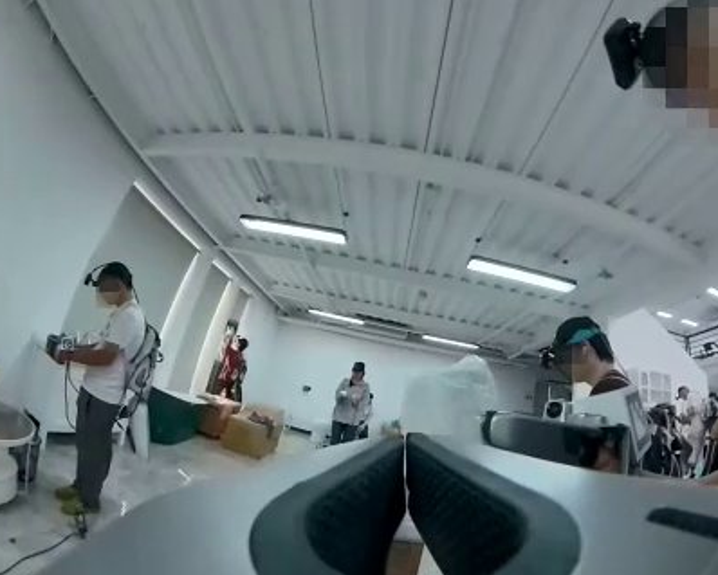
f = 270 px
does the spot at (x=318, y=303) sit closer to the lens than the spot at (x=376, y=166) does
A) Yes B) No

B) No

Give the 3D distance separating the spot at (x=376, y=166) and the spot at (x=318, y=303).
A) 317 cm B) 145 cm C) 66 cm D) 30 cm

A) 317 cm

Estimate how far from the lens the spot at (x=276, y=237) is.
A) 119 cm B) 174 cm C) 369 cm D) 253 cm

C) 369 cm

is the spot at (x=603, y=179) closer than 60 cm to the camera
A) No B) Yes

A) No

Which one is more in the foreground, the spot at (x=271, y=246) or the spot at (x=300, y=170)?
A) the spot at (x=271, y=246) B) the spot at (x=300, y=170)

B) the spot at (x=300, y=170)

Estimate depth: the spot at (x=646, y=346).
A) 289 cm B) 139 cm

A) 289 cm

